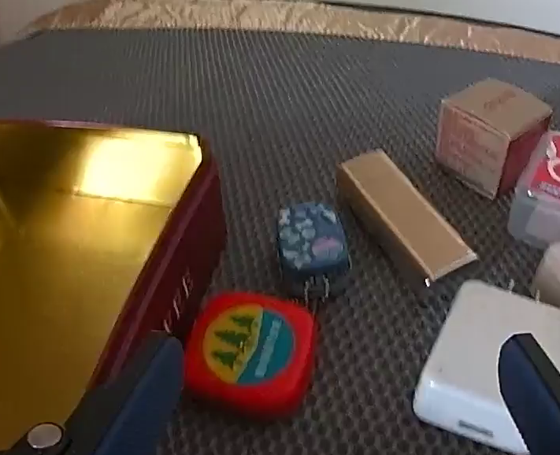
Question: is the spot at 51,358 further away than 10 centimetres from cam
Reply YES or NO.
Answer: YES

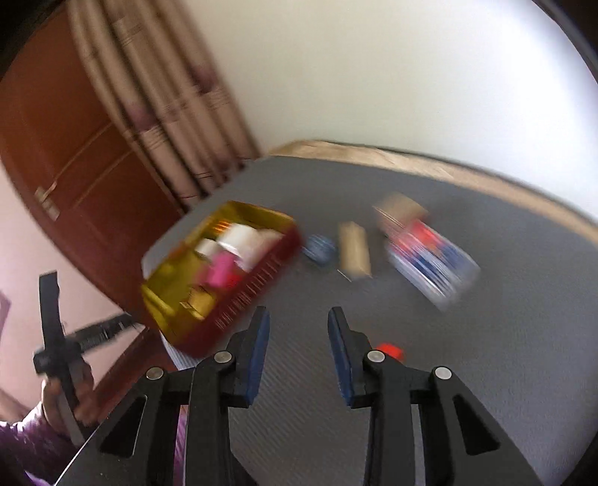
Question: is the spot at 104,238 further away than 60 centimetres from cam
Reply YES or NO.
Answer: YES

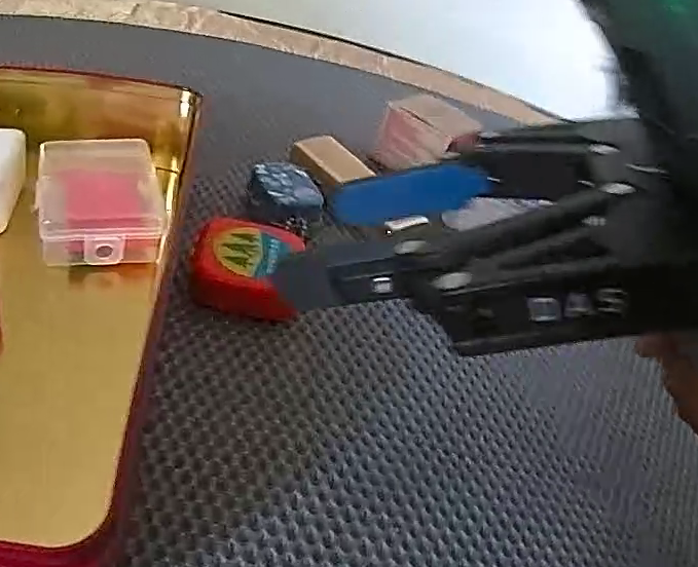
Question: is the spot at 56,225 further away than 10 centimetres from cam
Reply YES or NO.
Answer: YES

